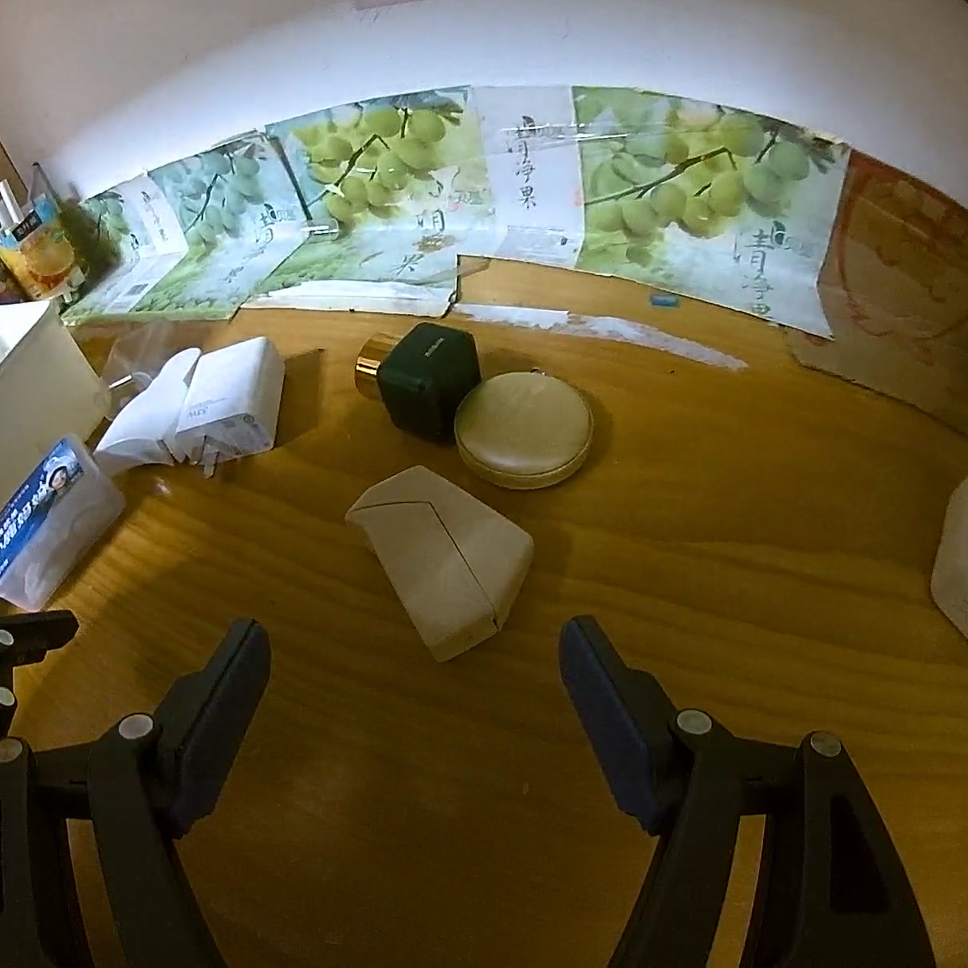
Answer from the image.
Quick check: width of the round cream case at x=525, y=430?
Options: 0.024 m | 0.052 m | 0.011 m
0.052 m
I want to know how far the round cream case at x=525, y=430 is from the beige wedge-shaped case at x=450, y=562.
Options: 0.061 m | 0.038 m
0.061 m
Okay, the beige wedge-shaped case at x=450, y=562 versus the dark green cube at x=430, y=379: which one's closer to the camera?
Options: the beige wedge-shaped case | the dark green cube
the beige wedge-shaped case
